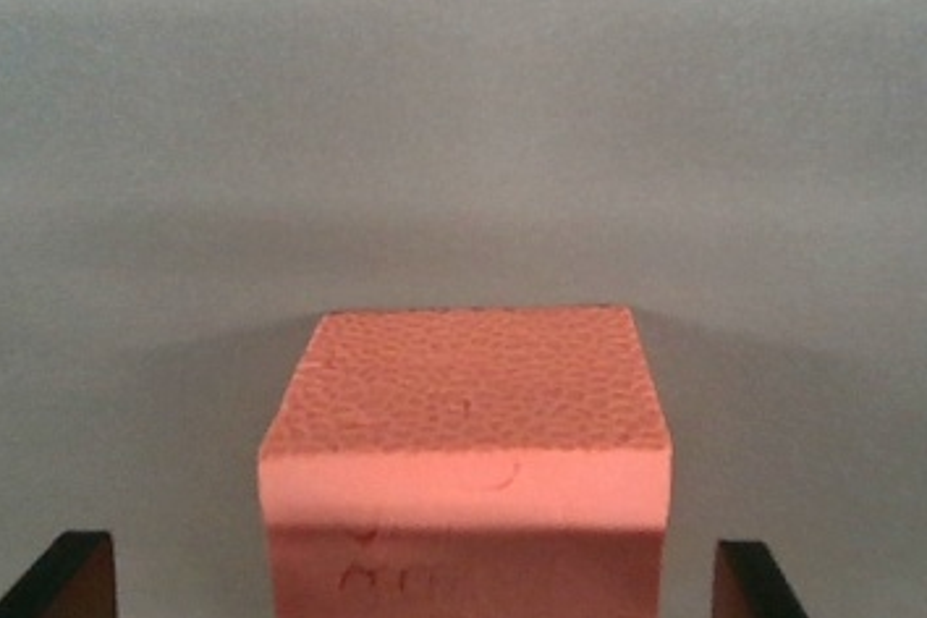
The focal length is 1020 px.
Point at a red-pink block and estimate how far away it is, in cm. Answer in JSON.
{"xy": [467, 462], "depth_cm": 14.2}
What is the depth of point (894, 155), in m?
0.18
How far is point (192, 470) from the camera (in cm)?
20.6
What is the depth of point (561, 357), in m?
0.17
